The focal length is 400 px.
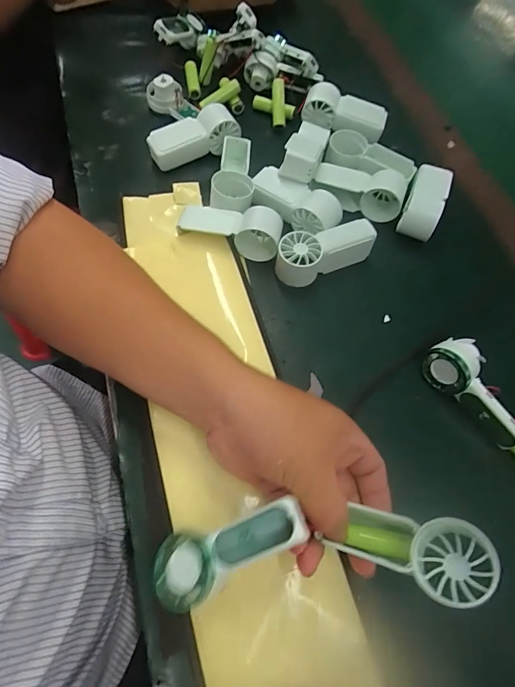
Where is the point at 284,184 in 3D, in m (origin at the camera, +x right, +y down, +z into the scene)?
(0.027, -0.154, 0.388)

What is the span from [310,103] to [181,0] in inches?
9.73

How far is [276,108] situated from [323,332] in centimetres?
29.1

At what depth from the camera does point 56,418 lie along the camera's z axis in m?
0.293

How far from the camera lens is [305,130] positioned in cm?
41.2

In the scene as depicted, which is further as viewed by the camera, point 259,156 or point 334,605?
point 259,156

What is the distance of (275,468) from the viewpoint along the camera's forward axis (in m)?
0.222

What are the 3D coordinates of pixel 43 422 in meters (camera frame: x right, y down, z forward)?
(-0.147, 0.055, 0.275)

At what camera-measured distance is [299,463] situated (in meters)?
0.218

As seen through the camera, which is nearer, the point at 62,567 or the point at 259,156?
the point at 62,567

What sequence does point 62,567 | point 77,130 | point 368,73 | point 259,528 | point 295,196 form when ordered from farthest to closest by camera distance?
point 368,73 > point 77,130 > point 295,196 > point 62,567 > point 259,528

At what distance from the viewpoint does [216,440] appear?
0.248 meters

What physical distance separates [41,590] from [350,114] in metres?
0.508

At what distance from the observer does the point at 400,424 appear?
13.06 inches

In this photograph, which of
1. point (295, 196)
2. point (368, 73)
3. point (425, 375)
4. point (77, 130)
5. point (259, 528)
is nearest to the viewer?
point (259, 528)

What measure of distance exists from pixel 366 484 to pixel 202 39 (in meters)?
0.511

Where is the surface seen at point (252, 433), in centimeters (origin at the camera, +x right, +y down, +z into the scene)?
(-0.3, 5.1, 22.5)

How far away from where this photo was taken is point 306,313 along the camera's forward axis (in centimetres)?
36.2

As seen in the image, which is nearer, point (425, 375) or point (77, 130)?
point (425, 375)

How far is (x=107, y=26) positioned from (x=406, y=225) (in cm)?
45.8

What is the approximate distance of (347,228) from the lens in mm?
360

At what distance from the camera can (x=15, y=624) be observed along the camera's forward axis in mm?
221

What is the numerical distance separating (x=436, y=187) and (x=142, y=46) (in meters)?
0.380
